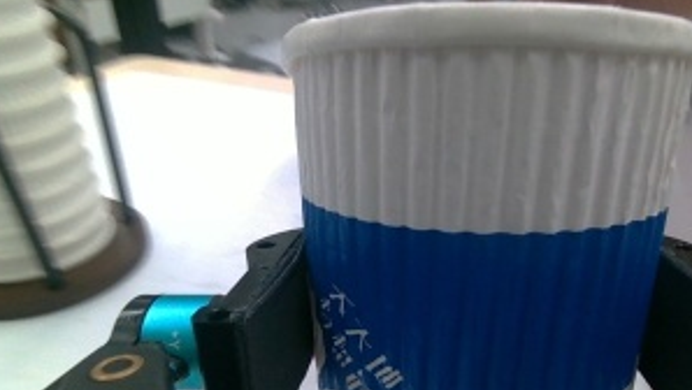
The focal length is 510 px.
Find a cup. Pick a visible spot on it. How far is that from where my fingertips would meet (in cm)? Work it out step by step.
Where the fingertips would meet: at (465, 292), depth: about 11.4 cm
Cup: at (486, 270), depth: about 6.6 cm
Ahead = object depth - fingertip depth = 6.6 - 11.4 = -4.8 cm
Right of the fingertips: about -0.1 cm
Down from the fingertips: about -0.6 cm
Total distance = sqrt(ahead^2 + right^2 + down^2) = sqrt((-4.8)^2 + (-0.1)^2 + (-0.6)^2) = 4.8 cm
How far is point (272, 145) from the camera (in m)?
0.438
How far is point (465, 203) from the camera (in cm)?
6.3
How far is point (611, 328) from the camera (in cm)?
7.5
